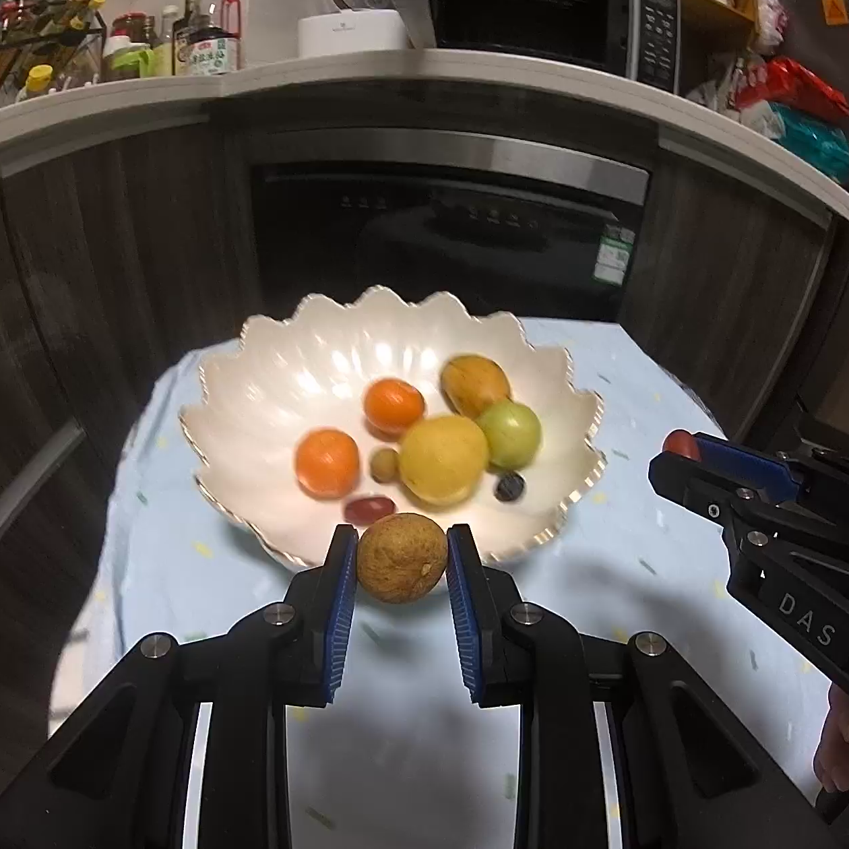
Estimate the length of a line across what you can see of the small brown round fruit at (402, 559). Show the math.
Real size: about 2.5 cm
Edges: (402, 513), (402, 602)
Size in the image = 602 - 513 = 89 px
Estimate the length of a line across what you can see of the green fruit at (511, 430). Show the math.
Real size: about 4.8 cm
Edges: (500, 401), (524, 466)
Size in the image = sqrt((524 - 500)^2 + (466 - 401)^2) = 69 px
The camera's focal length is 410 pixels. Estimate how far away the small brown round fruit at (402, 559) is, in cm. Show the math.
Distance from the camera = focal length * real size / size in the image = 410 * 2.5 / 89 = 11.5 cm
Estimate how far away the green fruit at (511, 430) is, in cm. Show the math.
Distance from the camera = focal length * real size / size in the image = 410 * 4.8 / 69 = 28.5 cm
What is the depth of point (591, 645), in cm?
6.8
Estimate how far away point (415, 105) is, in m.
0.417
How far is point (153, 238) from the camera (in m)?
0.451
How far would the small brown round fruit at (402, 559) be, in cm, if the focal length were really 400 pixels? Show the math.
Distance from the camera = focal length * real size / size in the image = 400 * 2.5 / 89 = 11.2 cm
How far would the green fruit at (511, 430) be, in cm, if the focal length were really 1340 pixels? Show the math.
Distance from the camera = focal length * real size / size in the image = 1340 * 4.8 / 69 = 93.2 cm
